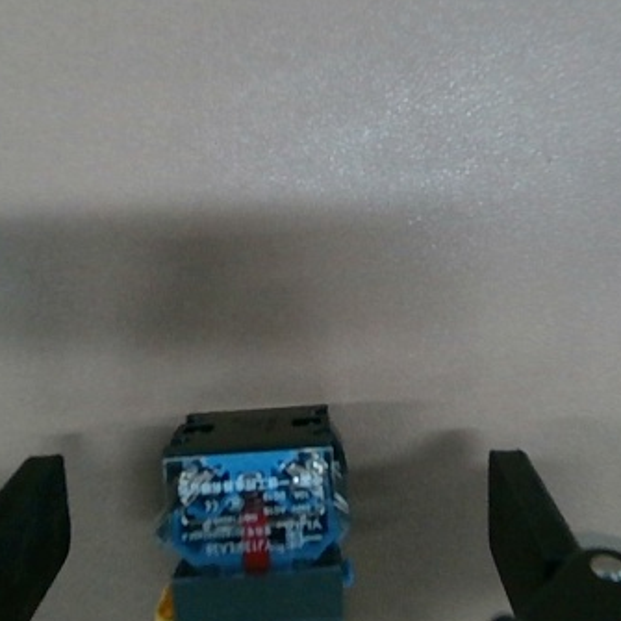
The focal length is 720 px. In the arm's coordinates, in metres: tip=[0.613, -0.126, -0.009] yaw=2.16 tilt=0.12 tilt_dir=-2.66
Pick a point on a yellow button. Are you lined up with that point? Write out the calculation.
Yellow button: at (251, 529)
Spot straight below the gripper: (277, 466)
Offset right in the picture ≈ -0.005 m
Offset up in the picture ≈ -0.005 m
Picture right, in the arm's axes = (cos(yaw), sin(yaw)) = (cos(2.16), sin(2.16)) = (-0.556, 0.831)
Picture up, in the arm's axes = (-sin(yaw), cos(yaw)) = (-0.831, -0.556)
Move = offset right × picture right + offset up × picture up = -0.005 × (-0.556, 0.831) + (-0.005) × (-0.831, -0.556) = (0.007, -0.001) m
Goal = tip + move = (0.613, -0.126) + (0.007, -0.001) = (0.620, -0.127) m
Length of the move = √(0.007² + (-0.001)²) = 0.007 m
Lined up (within 0.02 m)? 0.007 < 0.02, so yes
